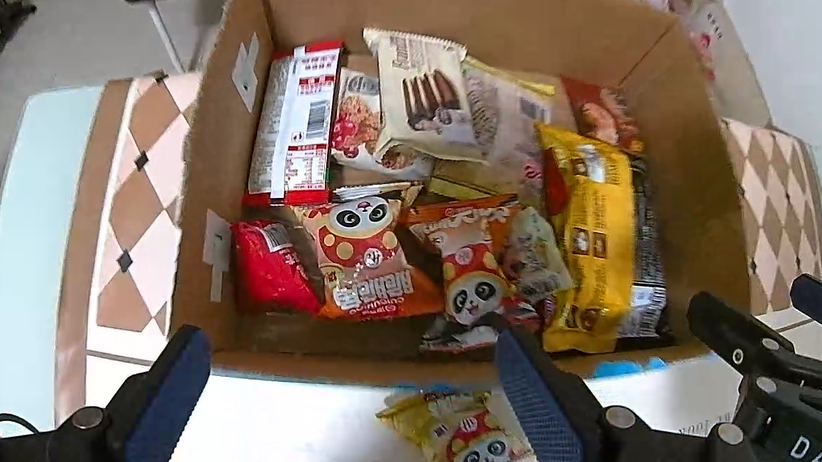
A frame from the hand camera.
Q: Relative to the yellow bag at pixel 592,233, which way is the panda bag at pixel 369,261 in the photo: right or left?
A: Left
Q: Is the red bag at pixel 271,268 less wide than 0.7 inches?
A: No
Q: Which direction, right or left, would a robot push the red bag at pixel 271,268 to get it to the box at pixel 689,129?
A: Right
Q: Going by the photo, to move the wafer pack at pixel 424,94 to where the red-white pack at pixel 295,129 is, would you go right or left?
A: Left
Q: Assuming the box at pixel 689,129 stays put, should the red bag at pixel 271,268 be carried down or up in the picture to reach it?
A: Up
Q: In screen terms, is the red-white pack at pixel 295,129 up or down from the red bag at pixel 271,268?
A: Up
Q: To get the red bag at pixel 271,268 onto the wafer pack at pixel 424,94, is the required image direction down or up?
A: Up
Q: Starting at the yellow bag at pixel 592,233 in the picture, would you move down or up to reach the red-white pack at pixel 295,129?
A: Up
